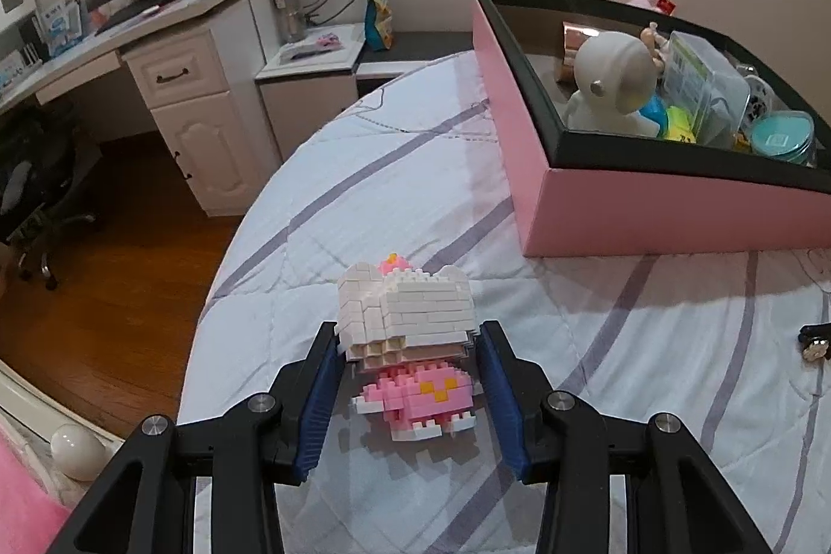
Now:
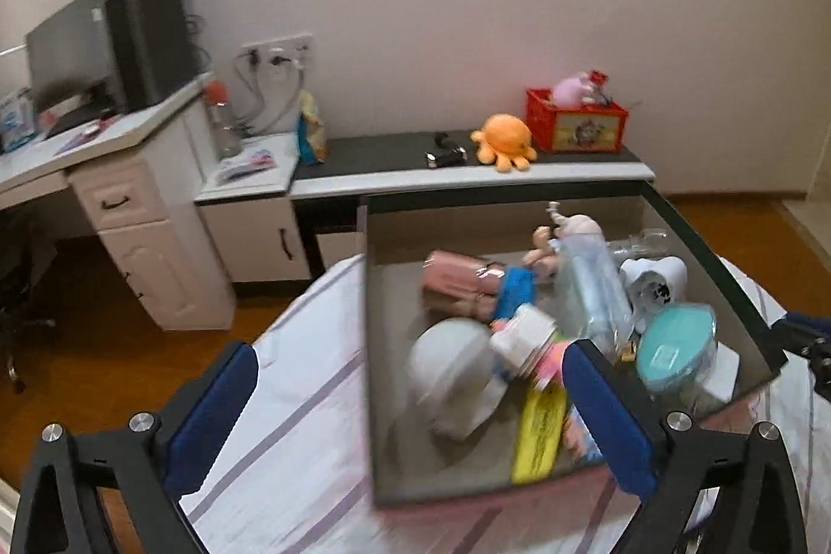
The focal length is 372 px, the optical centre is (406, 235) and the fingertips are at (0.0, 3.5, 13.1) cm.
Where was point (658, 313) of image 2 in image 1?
[762, 118]
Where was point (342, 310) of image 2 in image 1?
[457, 75]
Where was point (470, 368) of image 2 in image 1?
[638, 60]
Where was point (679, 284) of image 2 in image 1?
[774, 103]
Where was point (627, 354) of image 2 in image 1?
[742, 140]
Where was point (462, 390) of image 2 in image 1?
[630, 86]
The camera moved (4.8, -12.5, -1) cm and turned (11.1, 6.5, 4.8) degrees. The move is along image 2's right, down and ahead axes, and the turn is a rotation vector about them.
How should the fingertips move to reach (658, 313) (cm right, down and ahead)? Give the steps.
Match in image 1: (762, 118)
Lens distortion: too large to triangulate
Depth ~ 21.5 cm
Right of the camera ~ 17.9 cm
Down from the camera ~ 5.5 cm
From the fingertips = (right, down, depth) - fingertips = (17.9, 5.5, 21.5) - (0.0, 3.5, 13.1) = (17.9, 2.0, 8.4) cm
Between the fingers? no
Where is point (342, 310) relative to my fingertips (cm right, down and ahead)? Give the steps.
Match in image 1: (457, 75)
Lens distortion: too large to triangulate
Depth ~ 28.2 cm
Right of the camera = (x - centre x) * depth / focal length = (342 - 406) * 28.2 / 372 = -4.9 cm
Down from the camera = (y - centre y) * depth / focal length = (310 - 235) * 28.2 / 372 = 5.7 cm
From the fingertips = (right, down, depth) - fingertips = (-4.9, 5.7, 28.2) - (0.0, 3.5, 13.1) = (-4.9, 2.2, 15.1) cm
Between the fingers? no
